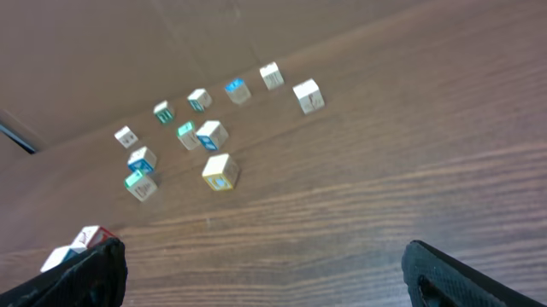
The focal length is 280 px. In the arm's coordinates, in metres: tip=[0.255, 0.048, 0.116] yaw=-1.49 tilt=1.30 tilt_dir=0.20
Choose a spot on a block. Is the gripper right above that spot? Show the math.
Block: pixel (220, 170)
Going straight down, the gripper lands: below the image
Error right in the image ≈ -0.109 m
Error up in the image ≈ 0.177 m
Image right, in the arm's axes = (cos(yaw), sin(yaw)) = (cos(-1.49), sin(-1.49)) = (0.081, -0.997)
Image up, in the arm's axes = (-sin(yaw), cos(yaw)) = (0.997, 0.081)
Move = error right × image right + error up × image up = -0.109 × (0.081, -0.997) + 0.177 × (0.997, 0.081) = (0.168, 0.123) m
New position = tip + move = (0.255, 0.048) + (0.168, 0.123) = (0.423, 0.171) m
Distance to move = √(0.168² + 0.123²) = 0.208 m
Lined up (within 0.02 m)? 0.208 ≥ 0.02, so no
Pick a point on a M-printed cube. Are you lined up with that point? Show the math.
M-printed cube: pixel (211, 135)
Going straight down, the gripper lands: below the image
Error right in the image ≈ -0.142 m
Error up in the image ≈ 0.267 m
Image right, in the arm's axes = (cos(yaw), sin(yaw)) = (cos(-1.49), sin(-1.49)) = (0.081, -0.997)
Image up, in the arm's axes = (-sin(yaw), cos(yaw)) = (0.997, 0.081)
Move = error right × image right + error up × image up = -0.142 × (0.081, -0.997) + 0.267 × (0.997, 0.081) = (0.255, 0.163) m
New position = tip + move = (0.255, 0.048) + (0.255, 0.163) = (0.510, 0.211) m
Distance to move = √(0.255² + 0.163²) = 0.303 m
Lined up (within 0.02 m)? 0.303 ≥ 0.02, so no
